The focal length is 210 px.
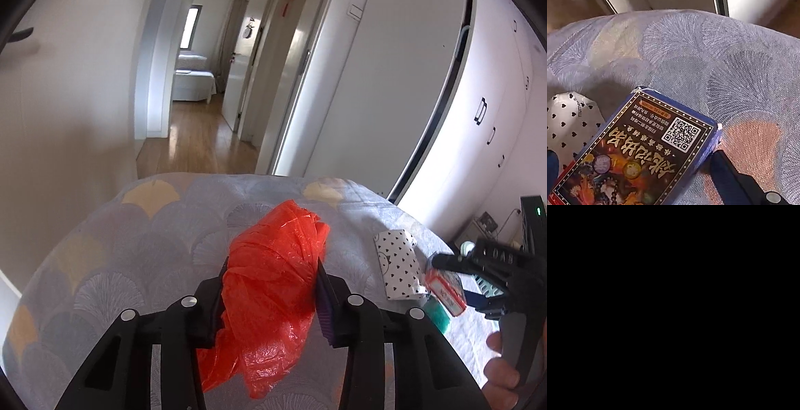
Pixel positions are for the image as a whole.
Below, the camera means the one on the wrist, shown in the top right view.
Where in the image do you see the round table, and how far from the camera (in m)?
(775, 89), 0.122 m

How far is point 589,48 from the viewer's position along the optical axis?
6.65 inches

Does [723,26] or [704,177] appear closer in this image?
[704,177]

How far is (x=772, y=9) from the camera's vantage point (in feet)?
2.837

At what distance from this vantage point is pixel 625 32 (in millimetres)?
165

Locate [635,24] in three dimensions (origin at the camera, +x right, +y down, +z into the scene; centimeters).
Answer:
(-2.9, -6.4, 16.5)

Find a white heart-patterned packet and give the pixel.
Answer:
(567,120)

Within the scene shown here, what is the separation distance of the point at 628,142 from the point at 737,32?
10.3 cm

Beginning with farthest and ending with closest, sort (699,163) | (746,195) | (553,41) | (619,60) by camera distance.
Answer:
(553,41), (619,60), (699,163), (746,195)

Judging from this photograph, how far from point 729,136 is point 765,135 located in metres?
0.022

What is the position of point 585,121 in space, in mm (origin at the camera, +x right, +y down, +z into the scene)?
(-57, 13, 131)

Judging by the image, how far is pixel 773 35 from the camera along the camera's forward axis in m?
0.133

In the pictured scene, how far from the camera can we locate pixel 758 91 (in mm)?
124

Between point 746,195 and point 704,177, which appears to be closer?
point 746,195

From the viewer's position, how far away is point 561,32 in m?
0.187

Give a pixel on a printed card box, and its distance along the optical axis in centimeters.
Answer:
(636, 172), 10.1 centimeters

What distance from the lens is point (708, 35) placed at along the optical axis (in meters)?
0.145

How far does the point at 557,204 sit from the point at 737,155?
10.3 centimetres

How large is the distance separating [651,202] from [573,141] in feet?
0.213

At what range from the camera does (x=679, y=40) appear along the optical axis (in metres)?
0.150
